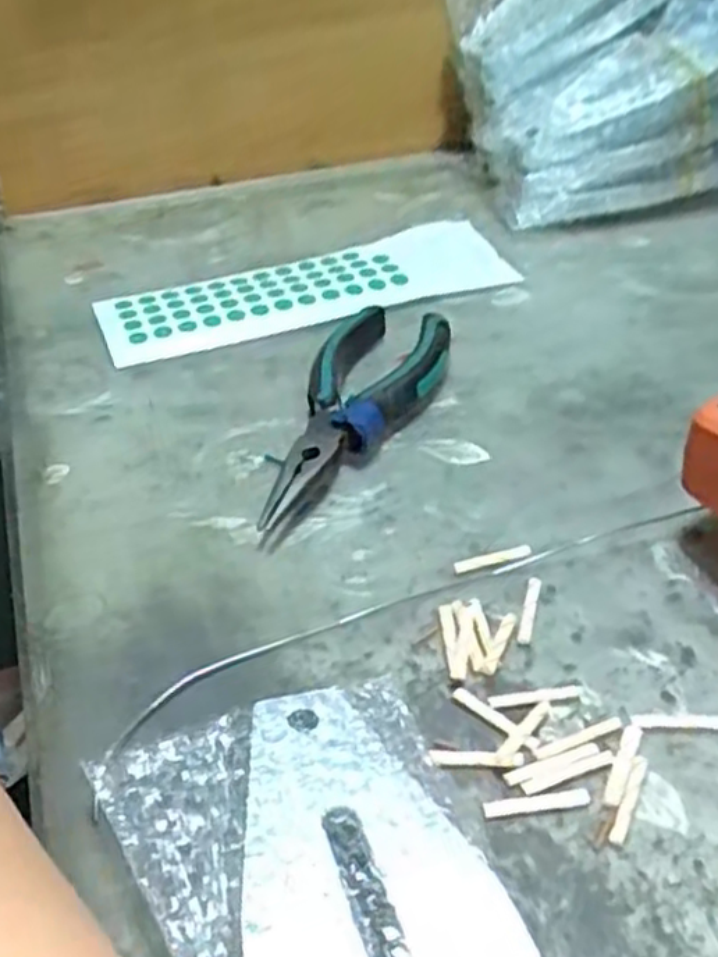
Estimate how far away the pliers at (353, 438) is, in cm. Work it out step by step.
Edge pixels: (260, 515), (450, 345)
True size parallel to the image plane ~ 11.0 cm
Size in pixels = sqrt((450 - 260)**2 + (515 - 345)**2) = 255 px
Focal length ~ 900 px
Distance from the camera = focal length * true size / size in pixels = 900 * 11.0 / 255 = 38.8 cm
